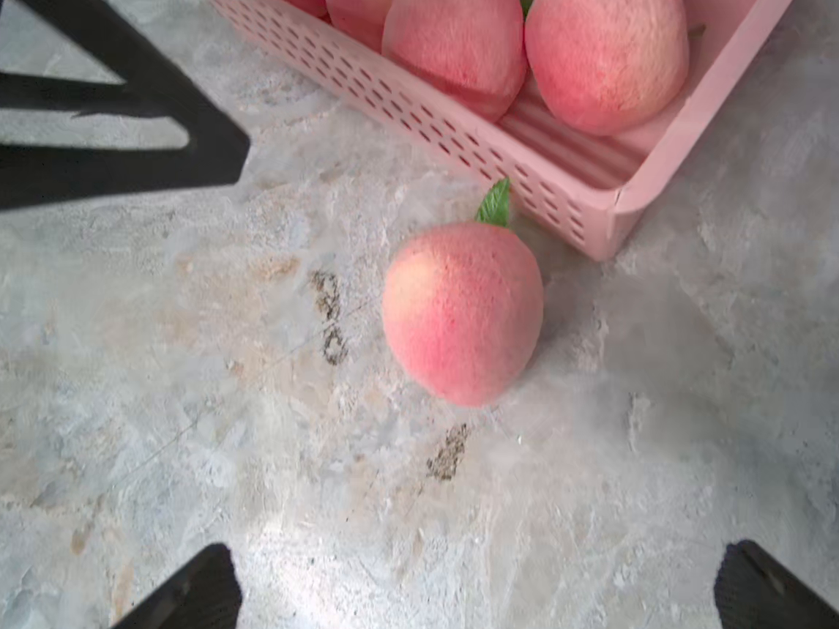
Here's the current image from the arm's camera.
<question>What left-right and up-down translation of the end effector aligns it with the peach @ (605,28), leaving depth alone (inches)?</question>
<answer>right: 2.3 inches and up: 3.4 inches</answer>
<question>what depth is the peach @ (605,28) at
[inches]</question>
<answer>8.4 inches</answer>
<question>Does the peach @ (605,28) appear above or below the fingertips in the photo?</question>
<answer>above</answer>
